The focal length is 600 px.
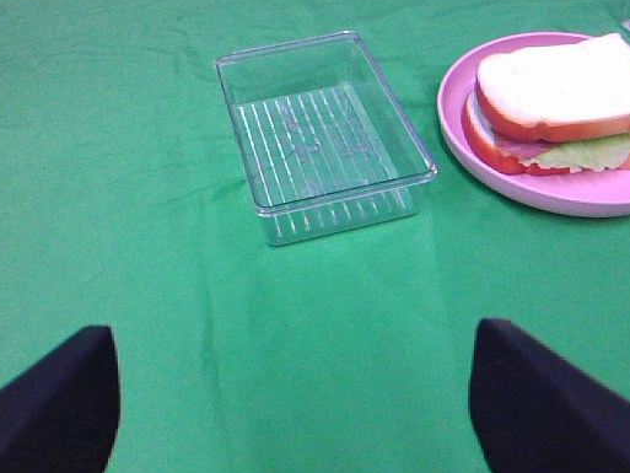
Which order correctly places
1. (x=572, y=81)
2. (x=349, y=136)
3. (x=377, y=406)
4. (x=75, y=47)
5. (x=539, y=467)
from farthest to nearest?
(x=75, y=47) → (x=349, y=136) → (x=572, y=81) → (x=377, y=406) → (x=539, y=467)

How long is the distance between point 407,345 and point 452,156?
182 millimetres

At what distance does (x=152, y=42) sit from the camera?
0.622 m

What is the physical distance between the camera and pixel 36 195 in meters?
0.488

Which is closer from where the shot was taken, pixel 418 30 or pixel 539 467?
pixel 539 467

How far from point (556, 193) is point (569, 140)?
41mm

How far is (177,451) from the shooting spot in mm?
360

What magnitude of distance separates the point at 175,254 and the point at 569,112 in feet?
1.021

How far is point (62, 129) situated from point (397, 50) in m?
0.330

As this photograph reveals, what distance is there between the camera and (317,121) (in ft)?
1.769

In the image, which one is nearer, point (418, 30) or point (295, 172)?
point (295, 172)

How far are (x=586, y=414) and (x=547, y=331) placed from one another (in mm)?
343

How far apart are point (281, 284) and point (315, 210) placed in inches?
2.34

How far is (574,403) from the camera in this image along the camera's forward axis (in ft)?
0.290

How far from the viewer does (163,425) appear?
0.370m

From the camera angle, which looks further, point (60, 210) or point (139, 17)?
point (139, 17)

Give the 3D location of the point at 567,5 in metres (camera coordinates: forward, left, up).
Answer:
(0.646, -0.267, 0.245)

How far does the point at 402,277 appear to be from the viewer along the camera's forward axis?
434mm

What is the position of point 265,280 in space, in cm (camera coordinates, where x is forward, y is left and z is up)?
(43.3, 3.5, -3.1)

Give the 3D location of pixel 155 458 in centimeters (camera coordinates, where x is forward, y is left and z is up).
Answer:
(35.8, 9.3, -12.9)

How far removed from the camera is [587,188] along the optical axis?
1.567 ft

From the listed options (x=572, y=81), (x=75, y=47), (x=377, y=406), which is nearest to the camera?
(x=377, y=406)

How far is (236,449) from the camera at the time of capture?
36.1cm
